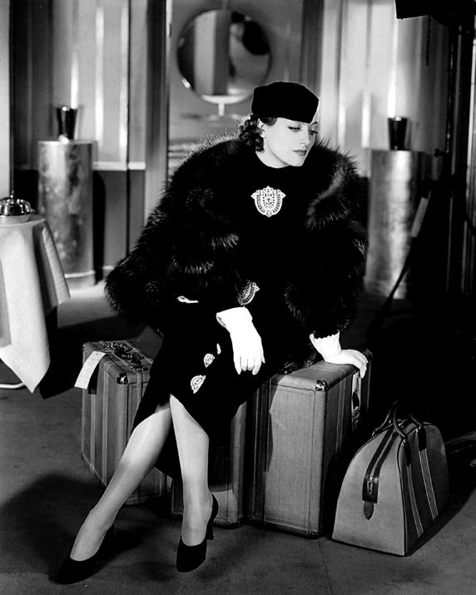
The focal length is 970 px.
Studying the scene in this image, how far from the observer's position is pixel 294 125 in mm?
2637

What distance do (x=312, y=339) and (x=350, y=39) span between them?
4464 mm

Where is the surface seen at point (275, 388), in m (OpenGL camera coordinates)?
(0.11, -0.26, -2.76)

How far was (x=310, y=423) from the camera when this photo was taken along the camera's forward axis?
2729mm

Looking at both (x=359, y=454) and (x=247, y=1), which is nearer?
(x=359, y=454)

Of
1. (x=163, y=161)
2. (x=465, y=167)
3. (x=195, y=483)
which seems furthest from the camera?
(x=163, y=161)

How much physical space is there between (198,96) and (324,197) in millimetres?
4833

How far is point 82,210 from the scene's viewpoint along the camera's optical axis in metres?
6.31

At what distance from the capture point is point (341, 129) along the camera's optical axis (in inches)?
272

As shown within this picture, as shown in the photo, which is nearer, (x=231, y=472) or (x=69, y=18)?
(x=231, y=472)

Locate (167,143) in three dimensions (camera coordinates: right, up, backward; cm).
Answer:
(-49, 107, -672)

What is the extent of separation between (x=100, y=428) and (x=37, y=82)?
391 cm

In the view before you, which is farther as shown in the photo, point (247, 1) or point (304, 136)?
point (247, 1)

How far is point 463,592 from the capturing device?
8.16 ft

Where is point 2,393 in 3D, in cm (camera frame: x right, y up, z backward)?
(-101, -41, -415)

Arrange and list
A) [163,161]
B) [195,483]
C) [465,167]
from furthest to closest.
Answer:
1. [163,161]
2. [465,167]
3. [195,483]

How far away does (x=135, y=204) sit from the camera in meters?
6.83

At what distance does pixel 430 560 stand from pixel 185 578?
687 mm

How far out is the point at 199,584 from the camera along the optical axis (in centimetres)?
248

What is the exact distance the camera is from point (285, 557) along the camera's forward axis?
266cm

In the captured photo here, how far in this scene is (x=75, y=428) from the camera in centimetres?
371

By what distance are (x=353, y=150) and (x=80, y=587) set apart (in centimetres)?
494

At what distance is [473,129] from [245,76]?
2311 millimetres
